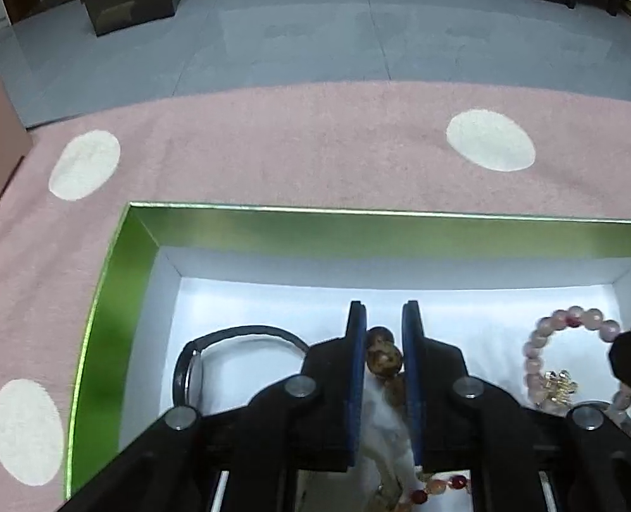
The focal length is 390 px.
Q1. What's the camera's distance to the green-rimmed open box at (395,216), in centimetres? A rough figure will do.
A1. About 15 cm from the camera.

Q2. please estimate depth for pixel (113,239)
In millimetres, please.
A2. 149 mm.

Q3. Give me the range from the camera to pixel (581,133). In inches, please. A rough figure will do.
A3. It's roughly 10 in from the lens.

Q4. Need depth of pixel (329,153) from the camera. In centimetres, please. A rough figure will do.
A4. About 26 cm from the camera.

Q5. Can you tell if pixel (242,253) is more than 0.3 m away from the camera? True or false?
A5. False.

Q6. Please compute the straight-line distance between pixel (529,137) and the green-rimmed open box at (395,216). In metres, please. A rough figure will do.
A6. Roughly 0.20 m in a straight line.

